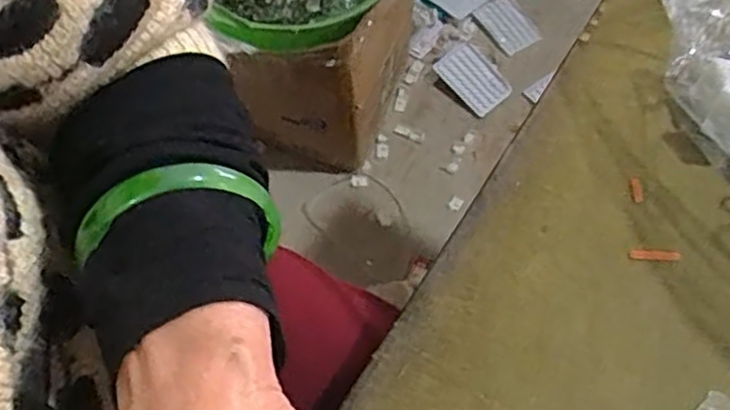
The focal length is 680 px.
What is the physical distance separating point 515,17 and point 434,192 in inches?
16.08

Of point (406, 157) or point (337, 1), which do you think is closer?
point (337, 1)

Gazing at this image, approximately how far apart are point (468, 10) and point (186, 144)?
1.124 meters

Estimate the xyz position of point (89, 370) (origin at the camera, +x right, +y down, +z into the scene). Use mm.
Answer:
(-109, 66, 270)

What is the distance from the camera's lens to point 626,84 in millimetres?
348

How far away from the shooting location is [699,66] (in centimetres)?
33.5

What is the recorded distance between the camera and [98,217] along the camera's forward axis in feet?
0.761

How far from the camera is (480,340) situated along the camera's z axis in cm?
27.3

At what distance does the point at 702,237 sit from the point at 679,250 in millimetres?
13

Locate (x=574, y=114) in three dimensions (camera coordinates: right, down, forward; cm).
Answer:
(10.3, -4.5, 33.6)

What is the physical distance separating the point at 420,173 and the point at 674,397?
87.6 centimetres

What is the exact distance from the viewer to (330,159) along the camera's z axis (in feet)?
3.592

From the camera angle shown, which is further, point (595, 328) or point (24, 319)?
point (595, 328)

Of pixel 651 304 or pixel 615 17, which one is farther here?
pixel 615 17

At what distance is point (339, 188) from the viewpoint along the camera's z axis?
110.8 cm

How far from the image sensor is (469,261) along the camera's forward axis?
29.0 centimetres

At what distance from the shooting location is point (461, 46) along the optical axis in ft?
4.010

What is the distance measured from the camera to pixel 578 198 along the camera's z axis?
31.1cm

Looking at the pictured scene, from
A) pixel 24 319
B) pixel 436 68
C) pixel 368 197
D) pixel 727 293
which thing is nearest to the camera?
pixel 24 319

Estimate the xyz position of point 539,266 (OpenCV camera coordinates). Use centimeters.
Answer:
(7.5, 2.6, 29.2)

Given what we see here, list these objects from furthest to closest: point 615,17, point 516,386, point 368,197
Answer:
point 368,197 → point 615,17 → point 516,386

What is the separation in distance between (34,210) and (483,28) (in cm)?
112.5

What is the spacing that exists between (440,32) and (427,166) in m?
0.264
